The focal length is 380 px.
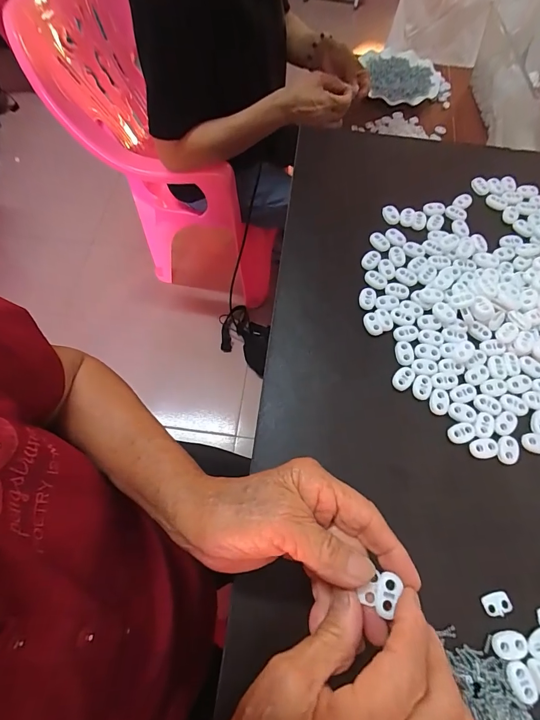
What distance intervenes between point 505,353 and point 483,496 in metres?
0.128

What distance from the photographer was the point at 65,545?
0.769 feet

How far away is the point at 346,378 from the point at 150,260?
1093mm

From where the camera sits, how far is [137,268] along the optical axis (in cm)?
127.8

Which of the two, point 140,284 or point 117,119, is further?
point 140,284

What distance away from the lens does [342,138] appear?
439 millimetres

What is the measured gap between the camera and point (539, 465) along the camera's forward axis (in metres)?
0.300

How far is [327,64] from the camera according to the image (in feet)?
2.787

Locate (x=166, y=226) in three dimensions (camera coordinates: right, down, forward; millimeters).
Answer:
(-290, -376, 1066)

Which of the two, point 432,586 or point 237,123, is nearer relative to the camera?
point 432,586

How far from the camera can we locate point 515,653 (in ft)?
0.823

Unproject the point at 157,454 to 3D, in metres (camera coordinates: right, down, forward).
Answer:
(-0.076, 0.064, 0.256)

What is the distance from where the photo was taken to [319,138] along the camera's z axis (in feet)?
1.422

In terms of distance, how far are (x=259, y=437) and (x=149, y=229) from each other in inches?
39.45

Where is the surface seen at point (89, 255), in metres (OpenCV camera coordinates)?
(-0.650, -0.374, 1.363)

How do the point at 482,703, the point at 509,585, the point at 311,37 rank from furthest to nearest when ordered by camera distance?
the point at 311,37 → the point at 509,585 → the point at 482,703

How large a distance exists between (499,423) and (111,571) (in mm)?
317

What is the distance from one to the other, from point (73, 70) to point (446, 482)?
3.518 ft

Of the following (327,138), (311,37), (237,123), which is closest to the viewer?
(327,138)

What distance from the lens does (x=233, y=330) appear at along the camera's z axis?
1.175m

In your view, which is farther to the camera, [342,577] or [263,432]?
[263,432]

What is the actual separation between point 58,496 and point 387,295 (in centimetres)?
30.9

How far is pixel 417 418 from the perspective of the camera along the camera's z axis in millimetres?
318
